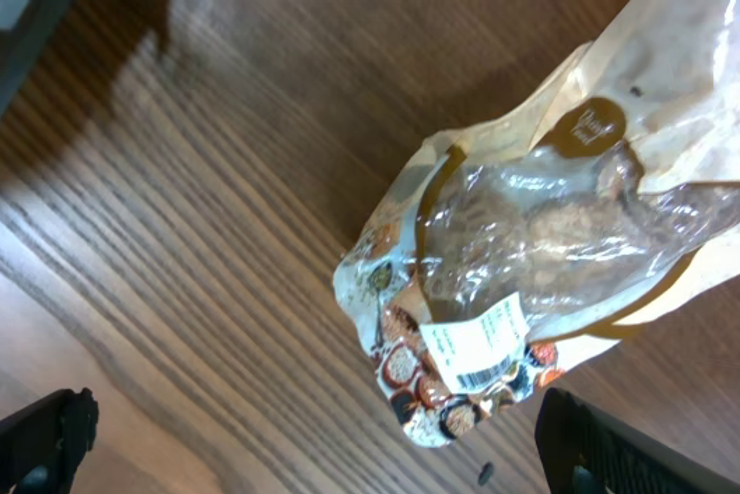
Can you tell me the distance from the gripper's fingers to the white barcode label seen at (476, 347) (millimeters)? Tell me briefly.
103 millimeters from the fingertips.
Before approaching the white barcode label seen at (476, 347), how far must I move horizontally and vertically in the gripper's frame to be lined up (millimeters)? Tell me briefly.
Go 64 millimeters to the right and 38 millimeters down.
